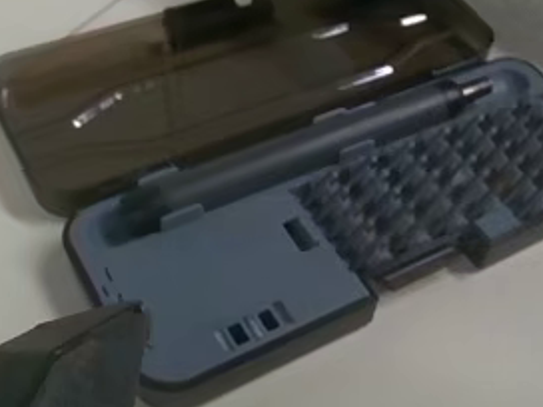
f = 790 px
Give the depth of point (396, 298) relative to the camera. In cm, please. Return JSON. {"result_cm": 26.2}
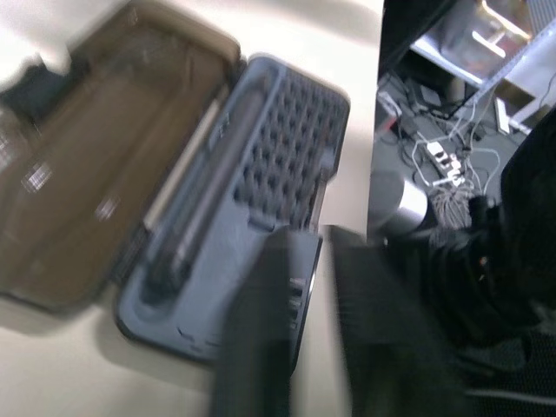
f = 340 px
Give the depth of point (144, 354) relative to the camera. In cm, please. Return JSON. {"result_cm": 14.2}
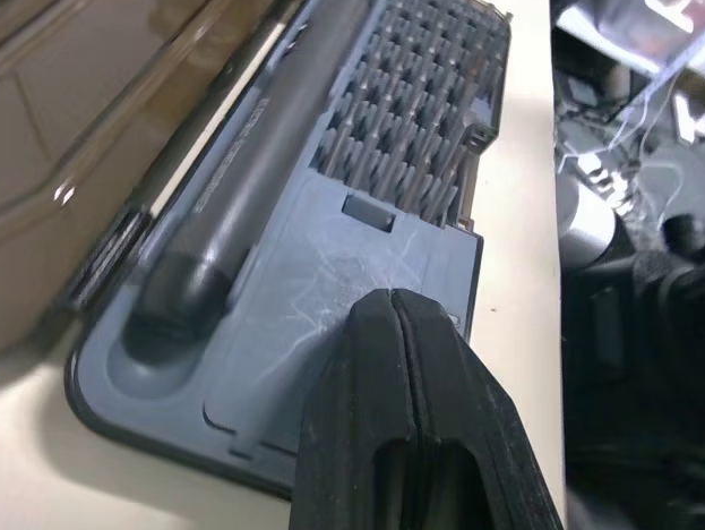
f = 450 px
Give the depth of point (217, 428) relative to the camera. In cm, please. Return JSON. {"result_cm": 8.2}
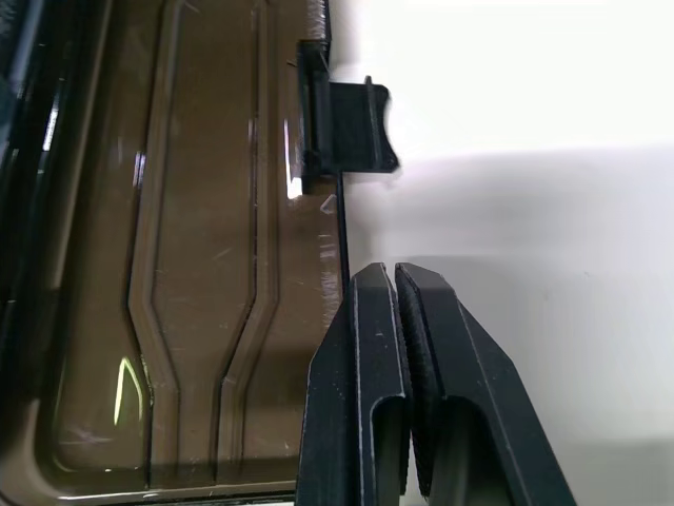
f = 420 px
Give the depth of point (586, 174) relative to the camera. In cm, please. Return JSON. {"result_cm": 12.8}
